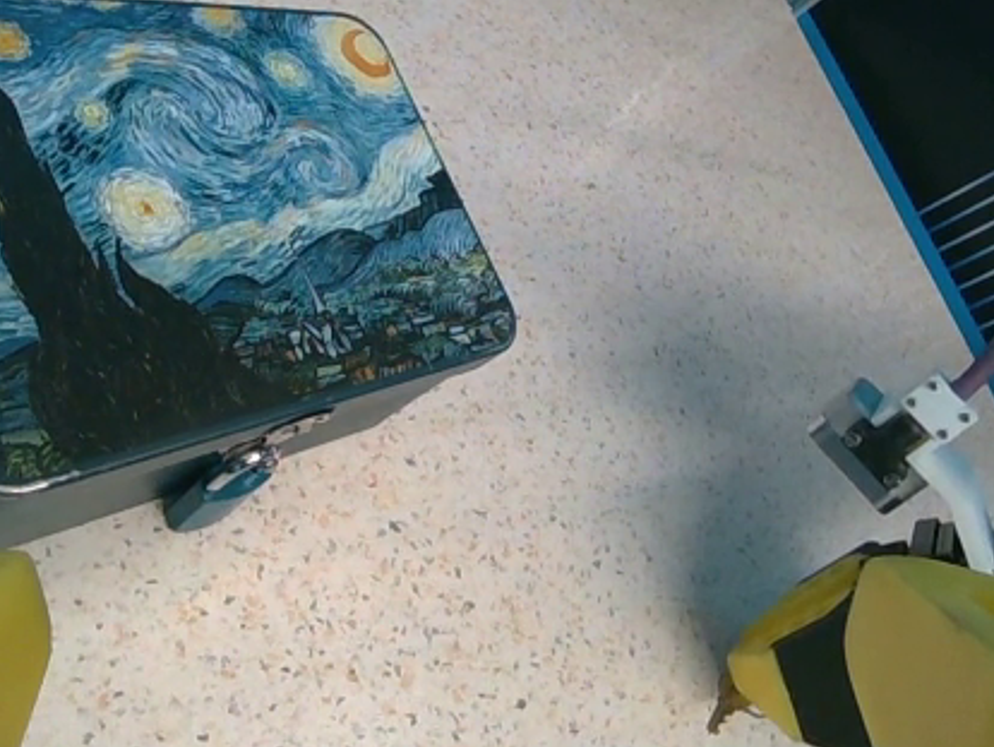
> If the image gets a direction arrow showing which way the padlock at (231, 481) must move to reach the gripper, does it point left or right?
Right
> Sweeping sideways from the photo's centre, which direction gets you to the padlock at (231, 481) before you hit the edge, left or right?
Left
